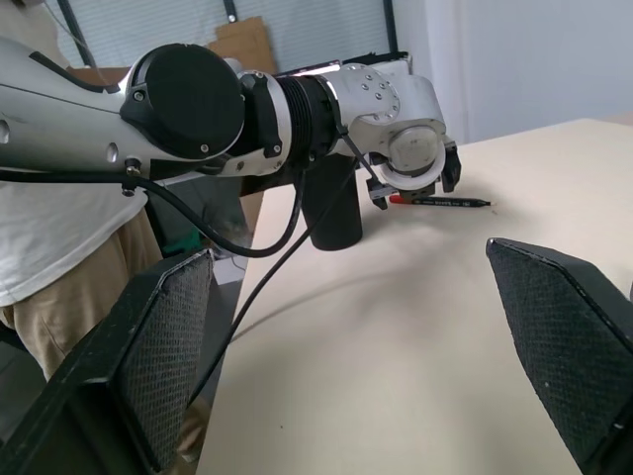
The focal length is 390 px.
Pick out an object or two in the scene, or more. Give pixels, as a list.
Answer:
- black cup (335,206)

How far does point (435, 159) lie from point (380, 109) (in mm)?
92

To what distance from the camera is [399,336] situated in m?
0.30

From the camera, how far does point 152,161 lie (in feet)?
0.71

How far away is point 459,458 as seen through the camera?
20.3 cm

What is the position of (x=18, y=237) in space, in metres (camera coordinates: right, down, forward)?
(-0.473, 0.003, 0.617)

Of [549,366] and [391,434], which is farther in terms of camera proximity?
[391,434]

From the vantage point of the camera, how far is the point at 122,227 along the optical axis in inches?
31.54

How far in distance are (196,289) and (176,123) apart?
145mm

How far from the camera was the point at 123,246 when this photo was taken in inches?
31.95

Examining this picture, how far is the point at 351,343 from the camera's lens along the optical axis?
0.31m

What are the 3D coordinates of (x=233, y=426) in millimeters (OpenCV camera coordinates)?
(-54, 130, 264)

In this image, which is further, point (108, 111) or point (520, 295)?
point (108, 111)

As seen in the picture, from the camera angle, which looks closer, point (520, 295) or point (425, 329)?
point (520, 295)

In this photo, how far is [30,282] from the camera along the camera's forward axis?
0.64 meters

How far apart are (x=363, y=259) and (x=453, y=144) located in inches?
5.88

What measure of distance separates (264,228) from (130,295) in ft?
1.73

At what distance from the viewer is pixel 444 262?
38.2 centimetres
